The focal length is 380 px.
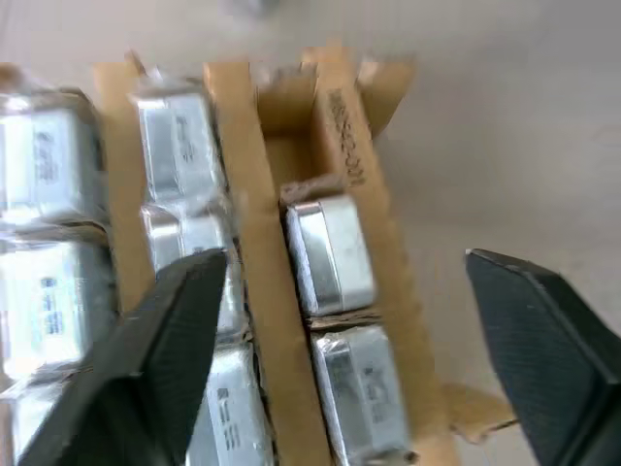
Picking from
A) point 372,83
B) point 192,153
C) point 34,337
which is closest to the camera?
point 34,337

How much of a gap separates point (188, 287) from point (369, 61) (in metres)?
0.137

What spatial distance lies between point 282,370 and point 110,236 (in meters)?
0.078

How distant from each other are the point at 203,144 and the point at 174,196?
23mm

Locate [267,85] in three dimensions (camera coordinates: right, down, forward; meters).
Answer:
(-0.021, -0.064, 0.169)

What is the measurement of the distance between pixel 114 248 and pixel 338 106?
10.7 centimetres

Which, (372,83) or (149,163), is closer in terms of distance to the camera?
(149,163)

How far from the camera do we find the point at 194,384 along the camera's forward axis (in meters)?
0.074

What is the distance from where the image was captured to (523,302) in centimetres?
7.6

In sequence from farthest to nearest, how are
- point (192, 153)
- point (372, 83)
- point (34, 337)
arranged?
point (372, 83)
point (192, 153)
point (34, 337)

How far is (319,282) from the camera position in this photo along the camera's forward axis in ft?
0.433

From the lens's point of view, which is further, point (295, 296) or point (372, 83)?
point (372, 83)

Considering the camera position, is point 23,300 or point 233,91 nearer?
point 23,300

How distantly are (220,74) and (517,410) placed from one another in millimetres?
158

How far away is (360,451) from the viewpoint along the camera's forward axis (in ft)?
0.394

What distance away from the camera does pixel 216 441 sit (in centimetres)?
11.6

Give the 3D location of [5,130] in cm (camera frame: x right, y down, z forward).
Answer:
(-10.9, -3.6, 13.4)

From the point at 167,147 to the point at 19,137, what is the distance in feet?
0.165

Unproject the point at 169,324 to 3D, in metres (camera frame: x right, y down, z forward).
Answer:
(-0.025, 0.016, 0.065)

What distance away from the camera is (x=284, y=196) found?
14.9cm

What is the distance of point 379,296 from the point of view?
14.7 cm

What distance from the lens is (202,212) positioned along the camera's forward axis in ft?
0.438

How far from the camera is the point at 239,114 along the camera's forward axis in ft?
0.526
